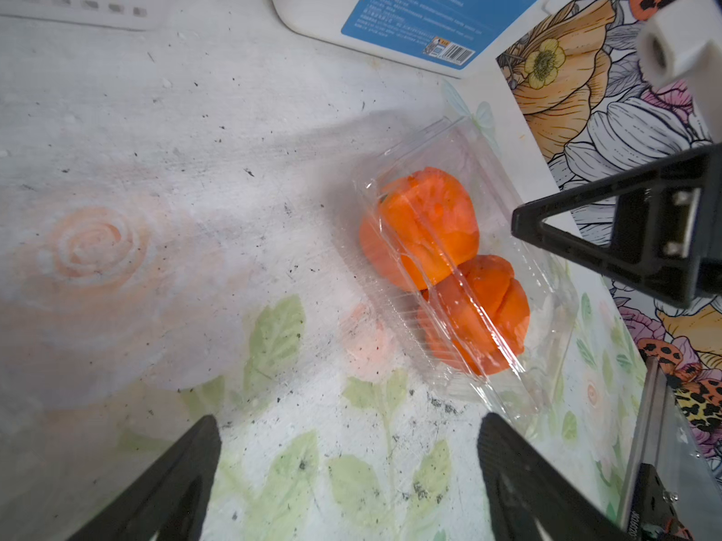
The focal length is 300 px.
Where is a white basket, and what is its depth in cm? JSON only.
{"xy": [132, 21], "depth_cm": 16.7}
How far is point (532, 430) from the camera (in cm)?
26.8
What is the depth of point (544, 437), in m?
0.277
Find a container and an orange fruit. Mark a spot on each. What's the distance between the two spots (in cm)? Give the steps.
Container: pixel (442, 320), depth ≈ 18.9 cm
Orange fruit: pixel (424, 207), depth ≈ 18.9 cm
Offset in the image plane ≈ 6.7 cm
Depth offset = 18.9 − 18.9 = 0.0 cm
Total distance = √(offset in the image plane² + depth offset²) = √(6.7² + 0.0²) = 6.7 cm
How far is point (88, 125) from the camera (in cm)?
14.7
